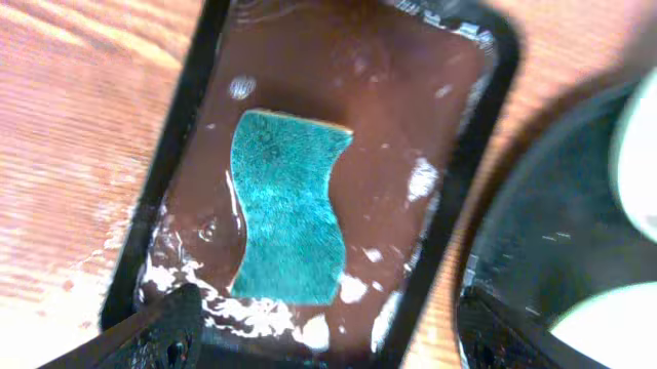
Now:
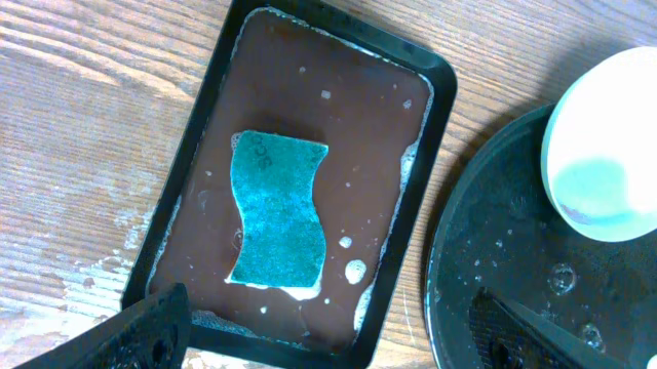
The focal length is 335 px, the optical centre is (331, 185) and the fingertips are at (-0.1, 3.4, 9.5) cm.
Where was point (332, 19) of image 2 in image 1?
out of view
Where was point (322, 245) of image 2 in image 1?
[340, 251]
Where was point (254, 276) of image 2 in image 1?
[259, 289]
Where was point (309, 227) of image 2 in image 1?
[325, 230]
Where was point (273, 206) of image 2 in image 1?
[281, 207]
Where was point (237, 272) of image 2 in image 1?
[239, 284]
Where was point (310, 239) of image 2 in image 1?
[326, 244]
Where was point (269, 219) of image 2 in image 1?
[277, 222]
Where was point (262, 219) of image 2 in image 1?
[268, 222]
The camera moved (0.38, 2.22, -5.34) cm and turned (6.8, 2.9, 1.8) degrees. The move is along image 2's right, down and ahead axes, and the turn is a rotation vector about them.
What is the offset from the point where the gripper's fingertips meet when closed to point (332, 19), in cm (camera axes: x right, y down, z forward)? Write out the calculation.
Match in image 1: out of view, so can't triangulate
Depth by eye ≈ 27.3 cm
Right of the camera = (x − centre x) × depth ÷ focal length = (332 − 331) × 27.3 ÷ 335 = 0.1 cm
Down from the camera = (y − centre y) × depth ÷ focal length = (19 − 185) × 27.3 ÷ 335 = -13.5 cm
From the fingertips = (right, down, depth) − fingertips = (0.1, -13.5, 27.3) − (-0.1, 3.4, 9.5) = (0.2, -16.9, 17.8) cm
If I closed now, would that point be between the fingertips? no
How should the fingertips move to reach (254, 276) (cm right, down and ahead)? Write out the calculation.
Match in image 1: (259, 289)
Lens distortion: small
Without the rotation = (259, 289) rotated by (-6.8, -2.9, -1.8) degrees = (241, 339)
Disparity in y = 339 − 276 = 63 px
Pixels from centre = 339 − 185 = 154 px
Depth = (focal length × move down − pixels from centre × move ahead) ÷ disparity = (335 × 2.22 − 154 × (-5.34)) ÷ 63 = (743.7 − (-822.36)) ÷ 63 = 1566.06 ÷ 63 = 24.9 cm
Right of the camera = (x − centre x) × depth ÷ focal length = (254 − 331) × 24.9 ÷ 335 = -5.7 cm
Down from the camera = (y − centre y) × depth ÷ focal length = (276 − 185) × 24.9 ÷ 335 = 6.8 cm
From the fingertips = (right, down, depth) − fingertips = (-5.7, 6.8, 24.9) − (-0.1, 3.4, 9.5) = (-5.6, 3.4, 15.4) cm
If I closed now, would that point be between the fingertips? no
